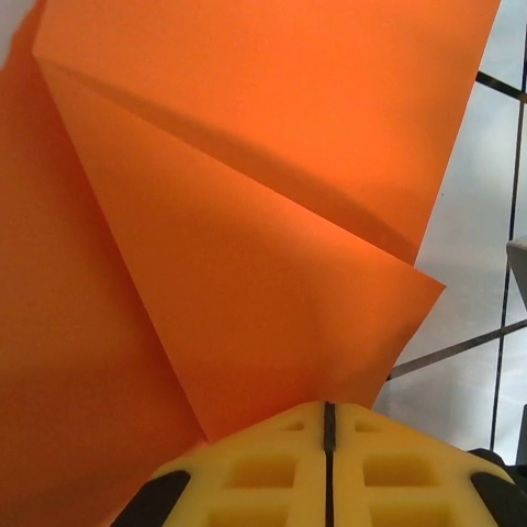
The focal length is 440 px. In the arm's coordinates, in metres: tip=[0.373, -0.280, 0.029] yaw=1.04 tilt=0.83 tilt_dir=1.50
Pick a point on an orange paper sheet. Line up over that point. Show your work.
Orange paper sheet: at (198, 251)
Spot straight below the gripper: (287, 402)
Offset right in the picture ≈ -0.022 m
Offset up in the picture ≈ 0.037 m
Picture right, in the arm's axes = (cos(yaw), sin(yaw)) = (cos(1.04), sin(1.04)) = (0.506, 0.862)
Picture up, in the arm's axes = (-sin(yaw), cos(yaw)) = (-0.862, 0.506)
Move = offset right * picture right + offset up * picture up = -0.022 * (0.506, 0.862) + 0.037 * (-0.862, 0.506) = (-0.043, 0.000) m
Target = tip + move = (0.373, -0.280) + (-0.043, 0.000) = (0.330, -0.280) m
Distance to move = sqrt((-0.043)^2 + 0.000^2) = 0.043 m
Lined up already (within 0.02 m)? 0.043 >= 0.02, so no
